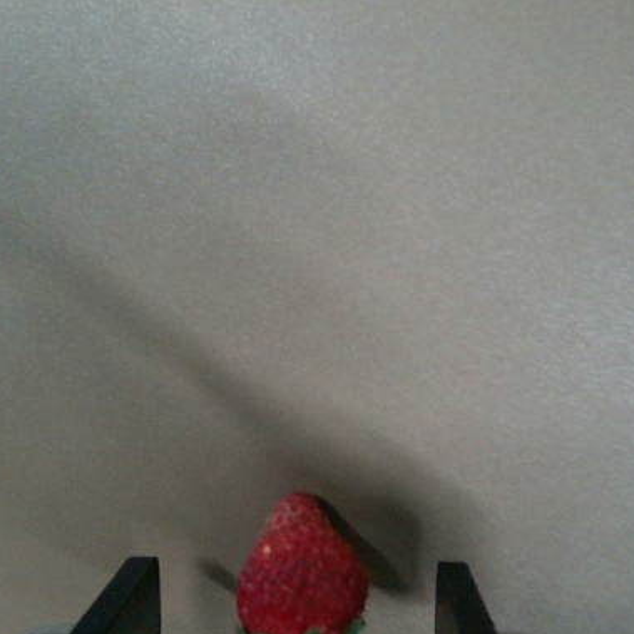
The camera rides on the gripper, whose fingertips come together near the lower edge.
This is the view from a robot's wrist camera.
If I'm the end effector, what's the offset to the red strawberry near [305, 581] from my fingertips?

You'd move 0.1 inches to the right, 0.7 inches up and 1.0 inches back.

